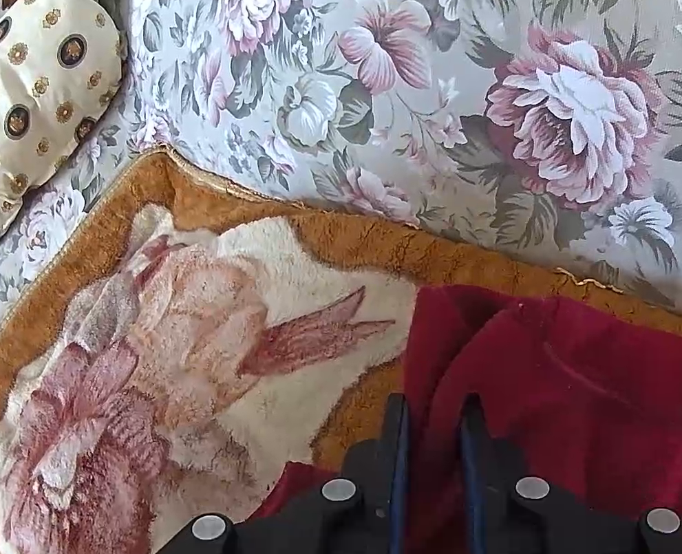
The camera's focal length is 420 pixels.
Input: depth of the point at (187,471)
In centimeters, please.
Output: Around 21.9cm
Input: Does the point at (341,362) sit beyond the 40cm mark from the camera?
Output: No
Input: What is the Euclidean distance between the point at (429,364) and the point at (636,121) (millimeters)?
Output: Around 131mm
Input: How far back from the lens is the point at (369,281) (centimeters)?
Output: Around 25.9cm
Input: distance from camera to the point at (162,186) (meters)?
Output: Around 0.452m
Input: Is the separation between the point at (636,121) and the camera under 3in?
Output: No
